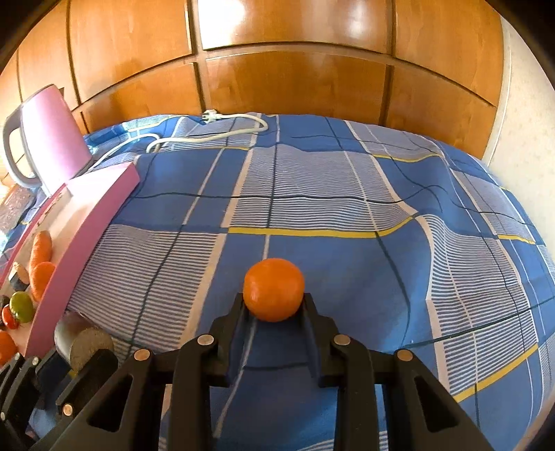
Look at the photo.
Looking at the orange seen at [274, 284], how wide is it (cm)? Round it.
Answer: 3
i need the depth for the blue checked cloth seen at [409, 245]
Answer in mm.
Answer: 136
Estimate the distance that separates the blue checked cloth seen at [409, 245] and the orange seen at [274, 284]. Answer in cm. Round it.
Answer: 11
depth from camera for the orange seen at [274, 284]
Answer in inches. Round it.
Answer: 4
